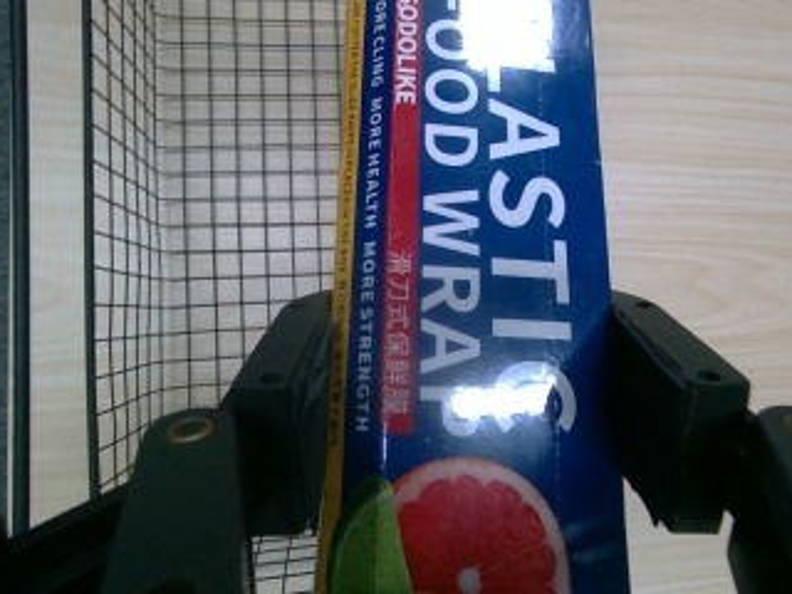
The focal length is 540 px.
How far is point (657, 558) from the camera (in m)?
0.29
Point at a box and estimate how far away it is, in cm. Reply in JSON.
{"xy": [473, 506], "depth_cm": 7.8}
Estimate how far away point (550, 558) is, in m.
0.08
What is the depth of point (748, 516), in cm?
6.8
